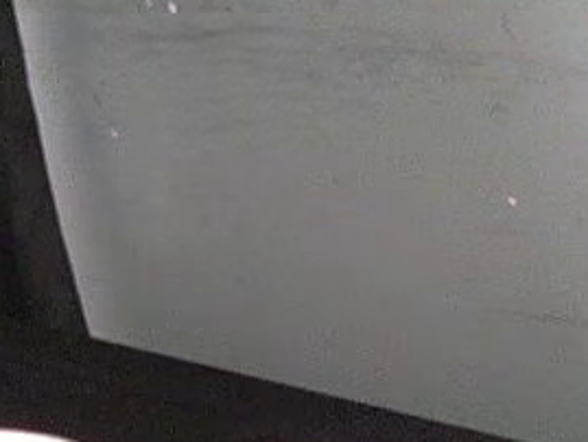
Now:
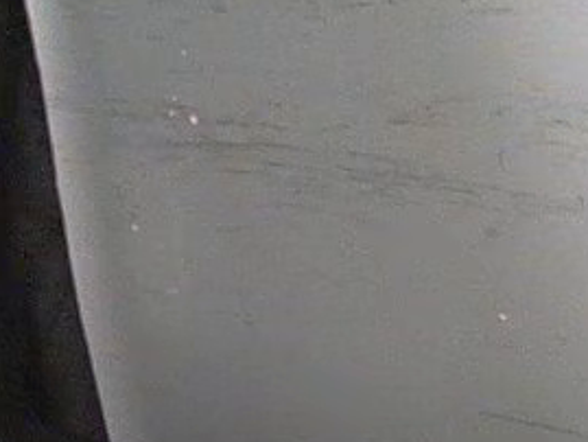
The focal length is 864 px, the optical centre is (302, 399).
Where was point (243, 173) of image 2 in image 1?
[227, 64]
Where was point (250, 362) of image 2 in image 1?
[242, 272]
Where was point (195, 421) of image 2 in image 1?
[188, 341]
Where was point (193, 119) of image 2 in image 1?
[172, 7]
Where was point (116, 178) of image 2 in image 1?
[93, 81]
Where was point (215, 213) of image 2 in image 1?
[199, 110]
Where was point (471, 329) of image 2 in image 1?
[478, 216]
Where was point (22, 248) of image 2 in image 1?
out of view
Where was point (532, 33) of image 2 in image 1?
out of view
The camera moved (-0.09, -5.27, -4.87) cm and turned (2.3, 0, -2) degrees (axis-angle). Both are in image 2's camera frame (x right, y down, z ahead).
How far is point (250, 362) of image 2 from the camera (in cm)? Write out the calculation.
Same point in image 1: (242, 272)
Lens distortion: small
Corrected for the turn = (242, 272) rotated by (-2.3, 0, 2) degrees = (246, 305)
Parallax in y = 305 - 362 = -57 px
Pixels from centre = 305 - 399 = -94 px
Depth = (focal length * move down - pixels from centre * move ahead) / parallax = (864 * (-5.27) - (-94) * (-4.87)) / (-57) = (-4553.28 - 457.78) / (-57) = -5011.06 / (-57) = 87.9 cm
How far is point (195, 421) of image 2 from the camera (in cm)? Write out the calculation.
Same point in image 1: (188, 341)
Lens distortion: small
Corrected for the turn = (188, 341) rotated by (-2.3, 0, 2) degrees = (190, 372)
Parallax in y = 372 - 421 = -49 px
Pixels from centre = 372 - 399 = -27 px
Depth = (focal length * move down - pixels from centre * move ahead) / parallax = (864 * (-5.27) - (-27) * (-4.87)) / (-49) = (-4553.28 - 131.49) / (-49) = -4684.77 / (-49) = 95.6 cm
